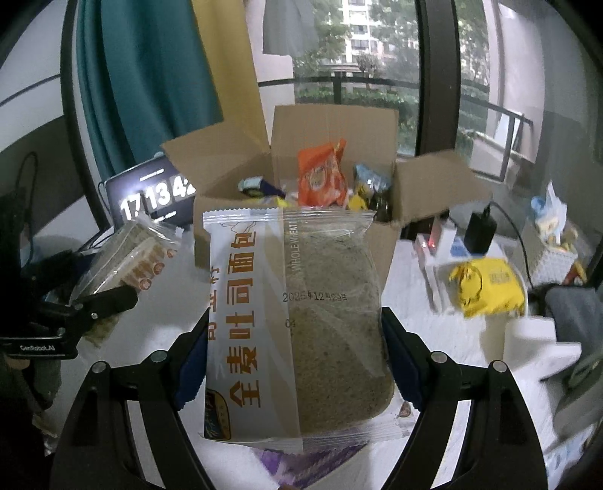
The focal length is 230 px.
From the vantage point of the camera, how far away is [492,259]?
248 millimetres

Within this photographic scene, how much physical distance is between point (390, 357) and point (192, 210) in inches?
19.26

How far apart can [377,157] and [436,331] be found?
32.0 centimetres

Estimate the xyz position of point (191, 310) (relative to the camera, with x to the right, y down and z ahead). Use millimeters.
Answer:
(-156, 93, 304)

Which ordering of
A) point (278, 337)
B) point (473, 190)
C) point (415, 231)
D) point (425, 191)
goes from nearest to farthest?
point (278, 337), point (473, 190), point (425, 191), point (415, 231)

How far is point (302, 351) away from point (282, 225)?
6.1 centimetres

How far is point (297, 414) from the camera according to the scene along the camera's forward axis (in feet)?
0.239

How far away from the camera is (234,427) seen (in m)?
0.067

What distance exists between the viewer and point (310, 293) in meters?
0.100

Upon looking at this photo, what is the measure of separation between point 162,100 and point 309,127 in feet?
1.127

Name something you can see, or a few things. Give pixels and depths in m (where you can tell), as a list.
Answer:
- orange snack bag (320, 176): 0.400 m
- open cardboard box (381, 241): 0.231 m
- black charger (479, 225): 0.292 m
- purple packet (301, 467)
- yellow snack bag (486, 286): 0.216 m

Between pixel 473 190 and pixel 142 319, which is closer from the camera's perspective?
pixel 473 190

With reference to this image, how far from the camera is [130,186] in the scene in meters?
0.404

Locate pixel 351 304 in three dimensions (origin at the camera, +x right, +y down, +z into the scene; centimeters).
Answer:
(2.3, 2.6, 10.0)

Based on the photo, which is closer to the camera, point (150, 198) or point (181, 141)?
point (181, 141)

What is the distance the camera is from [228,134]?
1.321 ft

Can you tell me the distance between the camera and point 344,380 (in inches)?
3.24

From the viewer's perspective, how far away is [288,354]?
85 millimetres
